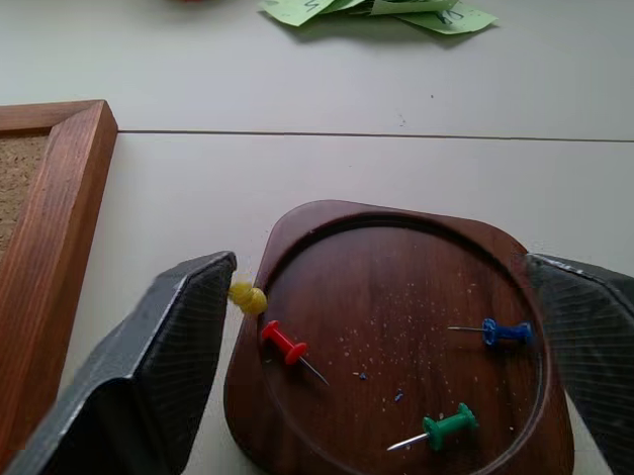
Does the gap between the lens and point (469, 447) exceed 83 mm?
yes
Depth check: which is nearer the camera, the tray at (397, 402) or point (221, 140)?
the tray at (397, 402)
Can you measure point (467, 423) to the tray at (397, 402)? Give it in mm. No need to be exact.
24 mm
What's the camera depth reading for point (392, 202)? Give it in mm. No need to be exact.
196 mm
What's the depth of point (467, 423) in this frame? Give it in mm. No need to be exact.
135 mm
